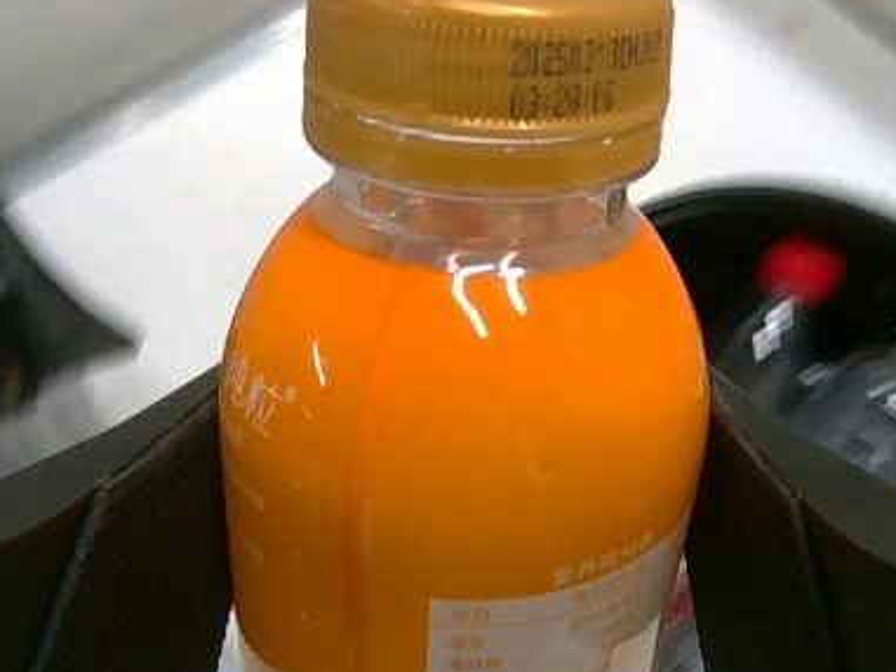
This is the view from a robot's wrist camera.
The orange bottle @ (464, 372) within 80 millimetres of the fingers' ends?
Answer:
Yes.
